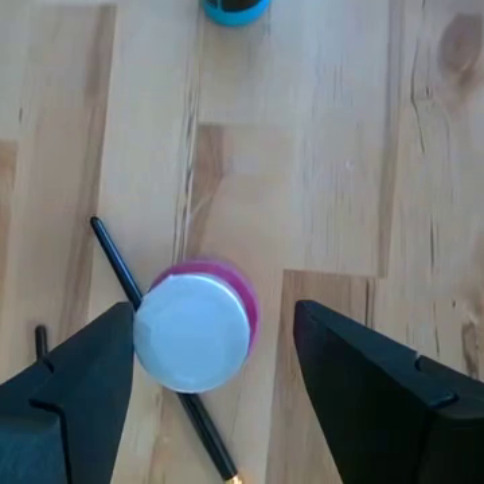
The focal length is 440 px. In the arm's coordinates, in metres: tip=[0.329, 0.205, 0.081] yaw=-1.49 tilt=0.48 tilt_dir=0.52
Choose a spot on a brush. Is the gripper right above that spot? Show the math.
Brush: at (203, 428)
Spot straight below the gripper: (222, 315)
Error right in the image ≈ -0.018 m
Error up in the image ≈ -0.059 m
Image right, in the arm's axes = (cos(yaw), sin(yaw)) = (cos(-1.49), sin(-1.49)) = (0.081, -0.997)
Image up, in the arm's axes = (-sin(yaw), cos(yaw)) = (0.997, 0.081)
Move = error right × image right + error up × image up = -0.018 × (0.081, -0.997) + (-0.059) × (0.997, 0.081) = (-0.060, 0.013) m
Target = tip + move = (0.329, 0.205) + (-0.060, 0.013) = (0.269, 0.218) m
Length of the move = √((-0.060)² + 0.013²) = 0.061 m
Lined up (within 0.02 m)? 0.061 ≥ 0.02, so no
